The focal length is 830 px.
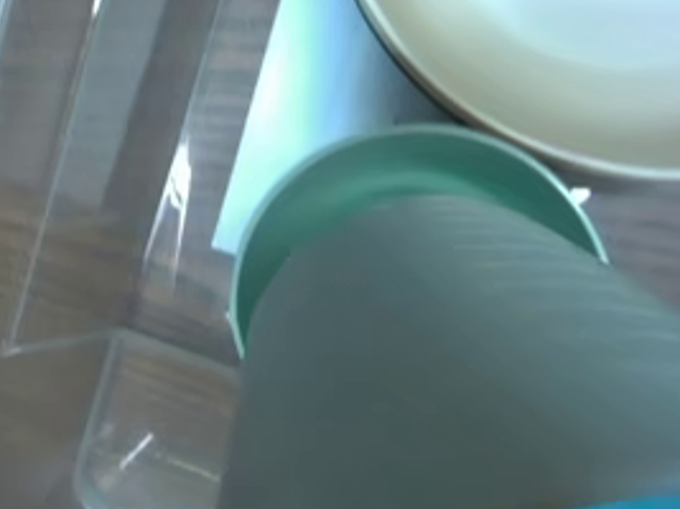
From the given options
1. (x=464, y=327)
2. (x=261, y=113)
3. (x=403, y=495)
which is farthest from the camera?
(x=261, y=113)

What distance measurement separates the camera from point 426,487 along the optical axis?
0.068 m

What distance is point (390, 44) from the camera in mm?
208

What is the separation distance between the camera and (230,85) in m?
0.302

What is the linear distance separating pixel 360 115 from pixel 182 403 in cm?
12.6

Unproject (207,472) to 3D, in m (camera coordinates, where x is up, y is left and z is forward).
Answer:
(-0.083, 0.051, 0.312)

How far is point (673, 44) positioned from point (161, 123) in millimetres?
160

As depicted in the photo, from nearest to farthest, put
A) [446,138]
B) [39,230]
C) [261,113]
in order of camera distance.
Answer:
[446,138] → [39,230] → [261,113]

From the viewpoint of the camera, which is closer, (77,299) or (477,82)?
(477,82)

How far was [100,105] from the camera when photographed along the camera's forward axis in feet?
0.758

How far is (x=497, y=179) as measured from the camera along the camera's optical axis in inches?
6.93

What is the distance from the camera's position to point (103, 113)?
9.25 inches

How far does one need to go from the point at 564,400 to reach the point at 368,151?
4.17 inches

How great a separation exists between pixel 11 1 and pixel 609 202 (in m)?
0.206

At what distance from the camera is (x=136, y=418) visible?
1.024 feet

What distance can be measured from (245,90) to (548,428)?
0.248 metres

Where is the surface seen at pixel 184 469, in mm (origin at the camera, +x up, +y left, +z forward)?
(-83, 60, 312)

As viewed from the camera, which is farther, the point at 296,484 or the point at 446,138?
the point at 446,138

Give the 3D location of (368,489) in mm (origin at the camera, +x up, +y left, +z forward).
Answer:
(-20, -2, 71)

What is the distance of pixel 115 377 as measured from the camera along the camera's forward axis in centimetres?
31.1

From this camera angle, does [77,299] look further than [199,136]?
No

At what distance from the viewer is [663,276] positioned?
29.8cm

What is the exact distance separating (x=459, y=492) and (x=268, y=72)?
0.251 meters
